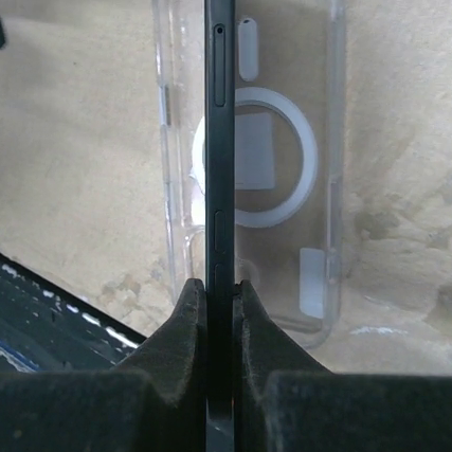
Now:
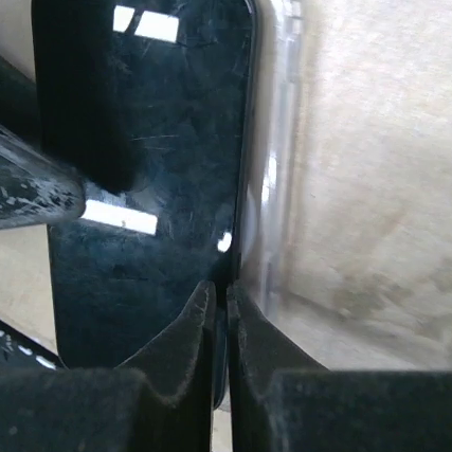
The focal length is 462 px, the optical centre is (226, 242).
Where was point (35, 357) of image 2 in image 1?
[81, 314]
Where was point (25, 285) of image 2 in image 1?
[79, 243]
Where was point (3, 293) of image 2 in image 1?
[57, 255]
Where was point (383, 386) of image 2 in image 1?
on the gripper
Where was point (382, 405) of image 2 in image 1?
on the gripper
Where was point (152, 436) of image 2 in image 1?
on the gripper
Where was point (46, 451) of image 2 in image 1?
on the gripper
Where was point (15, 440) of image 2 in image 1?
on the gripper
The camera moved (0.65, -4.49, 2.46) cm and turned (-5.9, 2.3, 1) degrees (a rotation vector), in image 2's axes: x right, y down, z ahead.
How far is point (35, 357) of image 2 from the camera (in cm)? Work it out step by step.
Match in image 1: (81, 314)
Lens distortion: small
Without the rotation = (81, 314) rotated by (5.9, -2.3, -1) degrees = (63, 269)
Disparity in y = 269 − 357 = -88 px
Pixels from centre = 269 − 242 = 27 px
Depth = (focal length × move down − pixels from centre × move ahead) / disparity = (462 × (-4.49) − 27 × 2.46) / (-88) = (-2074.38 − 66.42) / (-88) = -2140.8 / (-88) = 24.3 cm
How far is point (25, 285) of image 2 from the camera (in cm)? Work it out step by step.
Match in image 1: (79, 243)
Lens distortion: small
Without the rotation = (79, 243) rotated by (5.9, -2.3, -1) degrees = (57, 198)
Disparity in y = 198 − 285 = -87 px
Pixels from centre = 198 − 242 = -44 px
Depth = (focal length × move down − pixels from centre × move ahead) / disparity = (462 × (-4.49) − (-44) × 2.46) / (-87) = (-2074.38 − (-108.24)) / (-87) = -1966.14 / (-87) = 22.6 cm
